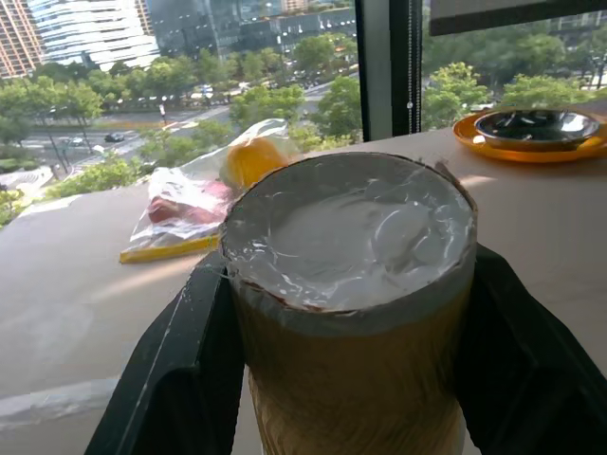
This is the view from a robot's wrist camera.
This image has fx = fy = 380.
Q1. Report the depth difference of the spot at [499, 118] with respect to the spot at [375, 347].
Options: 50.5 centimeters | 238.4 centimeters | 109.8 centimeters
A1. 50.5 centimeters

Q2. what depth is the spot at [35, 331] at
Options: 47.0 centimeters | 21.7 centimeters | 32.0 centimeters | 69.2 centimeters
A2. 32.0 centimeters

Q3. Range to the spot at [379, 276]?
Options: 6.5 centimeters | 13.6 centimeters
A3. 6.5 centimeters

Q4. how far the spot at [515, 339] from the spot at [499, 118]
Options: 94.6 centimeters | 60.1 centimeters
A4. 60.1 centimeters

